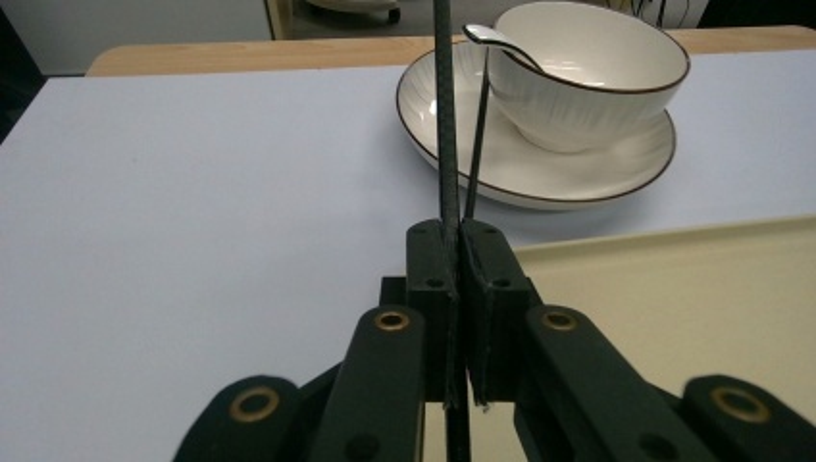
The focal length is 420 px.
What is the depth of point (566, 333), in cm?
6.7
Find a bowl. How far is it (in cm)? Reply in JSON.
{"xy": [616, 66], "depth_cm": 28.1}
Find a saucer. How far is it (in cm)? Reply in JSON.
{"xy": [532, 178], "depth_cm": 26.4}
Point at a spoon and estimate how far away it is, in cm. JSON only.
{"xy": [480, 33], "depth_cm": 21.3}
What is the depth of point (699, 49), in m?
0.455
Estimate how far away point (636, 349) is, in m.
0.197
